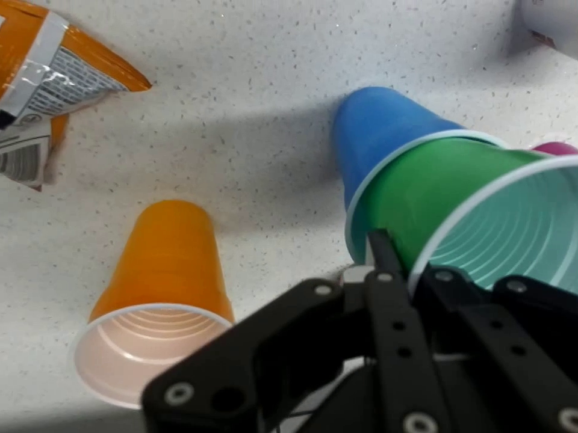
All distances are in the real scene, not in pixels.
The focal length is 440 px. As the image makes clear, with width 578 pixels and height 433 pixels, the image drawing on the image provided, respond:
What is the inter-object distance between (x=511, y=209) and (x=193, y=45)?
7.75 inches

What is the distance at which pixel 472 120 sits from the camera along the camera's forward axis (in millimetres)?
313

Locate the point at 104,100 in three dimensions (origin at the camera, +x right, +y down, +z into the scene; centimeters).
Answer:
(-11.2, -7.1, 27.5)

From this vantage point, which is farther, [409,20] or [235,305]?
[235,305]

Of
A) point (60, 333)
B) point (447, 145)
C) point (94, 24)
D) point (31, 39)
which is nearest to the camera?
point (447, 145)

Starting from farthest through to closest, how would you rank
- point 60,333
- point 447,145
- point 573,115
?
1. point 60,333
2. point 573,115
3. point 447,145

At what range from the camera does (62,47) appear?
21.9 cm

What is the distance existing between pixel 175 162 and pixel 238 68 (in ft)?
0.26

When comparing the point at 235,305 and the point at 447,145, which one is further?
the point at 235,305

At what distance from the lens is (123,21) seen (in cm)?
25.2

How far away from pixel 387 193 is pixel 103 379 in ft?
0.65

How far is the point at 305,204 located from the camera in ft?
1.11

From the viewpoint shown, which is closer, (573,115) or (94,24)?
(94,24)

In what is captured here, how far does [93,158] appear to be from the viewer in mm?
297

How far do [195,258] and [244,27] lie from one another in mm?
139

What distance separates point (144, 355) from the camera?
0.919 feet

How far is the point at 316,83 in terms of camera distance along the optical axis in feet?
0.93

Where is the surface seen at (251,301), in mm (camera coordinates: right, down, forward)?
(-33, 76, 394)

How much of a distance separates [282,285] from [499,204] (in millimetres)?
221

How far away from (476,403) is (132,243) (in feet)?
0.78

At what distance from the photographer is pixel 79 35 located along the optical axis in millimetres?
227

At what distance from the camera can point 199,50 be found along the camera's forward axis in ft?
0.87

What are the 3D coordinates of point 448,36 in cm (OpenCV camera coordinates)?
(10.1, -11.4, 27.5)
